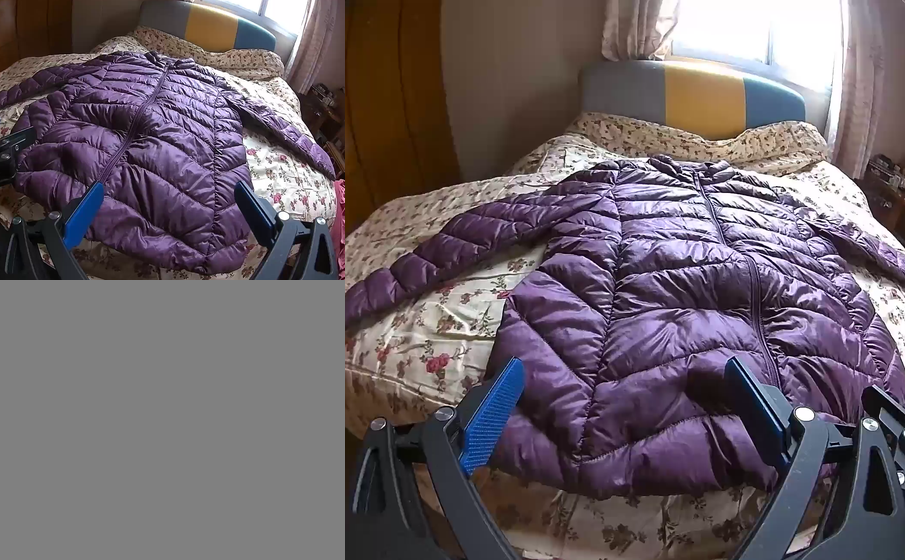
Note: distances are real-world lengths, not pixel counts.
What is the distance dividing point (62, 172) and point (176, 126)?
0.20 m

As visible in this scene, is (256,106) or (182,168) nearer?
(182,168)

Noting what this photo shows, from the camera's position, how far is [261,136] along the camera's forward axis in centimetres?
39.1

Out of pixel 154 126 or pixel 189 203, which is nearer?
pixel 189 203

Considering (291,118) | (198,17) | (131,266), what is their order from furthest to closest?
(198,17)
(291,118)
(131,266)

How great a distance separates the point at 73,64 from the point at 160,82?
318 millimetres

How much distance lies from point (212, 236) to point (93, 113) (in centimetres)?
27.2

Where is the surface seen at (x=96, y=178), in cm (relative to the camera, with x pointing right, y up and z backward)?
(-9.5, -4.9, -17.8)

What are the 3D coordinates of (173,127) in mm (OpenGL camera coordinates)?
(2, 21, -272)

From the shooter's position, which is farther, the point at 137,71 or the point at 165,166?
the point at 137,71

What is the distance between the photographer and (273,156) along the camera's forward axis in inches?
13.10

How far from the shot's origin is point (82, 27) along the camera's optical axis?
1183 mm

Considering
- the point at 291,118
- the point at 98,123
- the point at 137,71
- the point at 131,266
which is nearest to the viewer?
the point at 131,266

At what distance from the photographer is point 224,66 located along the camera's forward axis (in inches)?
39.78

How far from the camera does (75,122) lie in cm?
22.9

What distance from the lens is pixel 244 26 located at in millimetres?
868

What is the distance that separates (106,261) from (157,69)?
50.9 centimetres

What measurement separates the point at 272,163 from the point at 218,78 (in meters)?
0.32

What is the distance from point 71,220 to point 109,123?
21.6cm

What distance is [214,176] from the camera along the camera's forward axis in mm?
244

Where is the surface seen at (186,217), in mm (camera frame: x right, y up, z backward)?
(18, -96, -180)

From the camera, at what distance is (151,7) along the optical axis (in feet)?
2.81

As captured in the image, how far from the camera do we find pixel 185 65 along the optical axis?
494 millimetres
